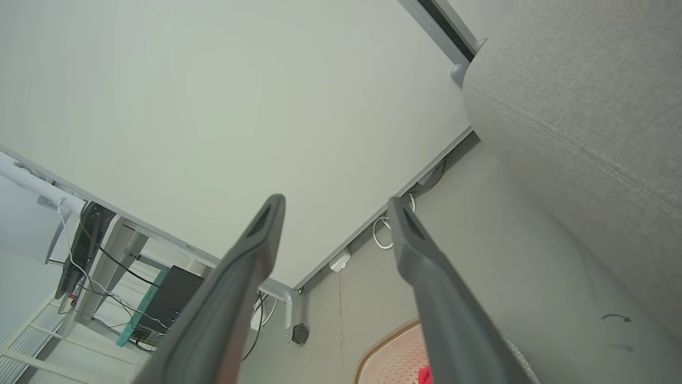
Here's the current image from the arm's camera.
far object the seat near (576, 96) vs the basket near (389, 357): The basket.
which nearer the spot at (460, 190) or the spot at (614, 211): The spot at (614, 211).
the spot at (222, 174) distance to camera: 30 inches.
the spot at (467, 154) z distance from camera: 31 inches.
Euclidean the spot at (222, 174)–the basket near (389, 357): 25 inches.
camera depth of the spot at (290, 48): 24 inches.
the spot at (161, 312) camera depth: 62 inches.
